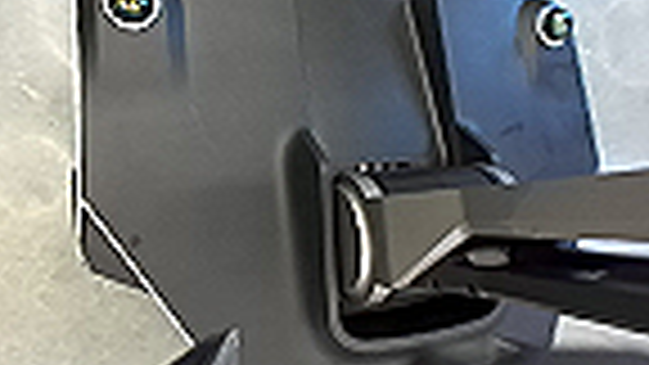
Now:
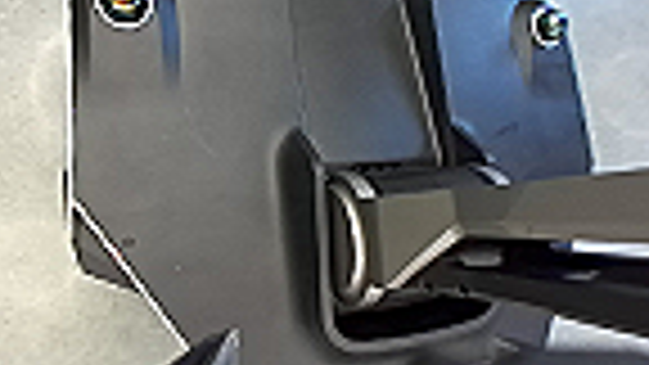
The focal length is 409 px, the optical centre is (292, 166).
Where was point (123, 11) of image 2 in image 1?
[130, 11]
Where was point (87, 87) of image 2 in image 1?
[96, 87]
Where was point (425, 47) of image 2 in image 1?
[430, 46]
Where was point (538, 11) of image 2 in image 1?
[543, 11]
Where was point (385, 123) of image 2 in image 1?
[390, 123]
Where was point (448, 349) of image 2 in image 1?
[450, 349]
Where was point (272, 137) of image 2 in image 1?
[279, 137]
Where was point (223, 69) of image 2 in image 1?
[229, 69]
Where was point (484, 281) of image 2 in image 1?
[493, 281]
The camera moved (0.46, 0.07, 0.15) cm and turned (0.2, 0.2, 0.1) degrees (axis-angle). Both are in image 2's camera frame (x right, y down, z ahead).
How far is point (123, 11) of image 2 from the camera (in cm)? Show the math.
Match in image 1: (130, 11)
Lens distortion: small
Corrected for the turn = (130, 11) rotated by (-0.2, -0.2, -0.1) degrees = (128, 13)
Disparity in x = 128 - 123 = 5 px, too small to triangulate
Depth ≈ 38.7 cm
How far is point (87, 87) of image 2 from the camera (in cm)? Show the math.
Match in image 1: (96, 87)
Lens distortion: small
Corrected for the turn = (96, 87) rotated by (-0.2, -0.2, -0.1) degrees = (94, 89)
Disparity in x = 94 - 87 = 7 px, too small to triangulate
Depth ≈ 38.1 cm
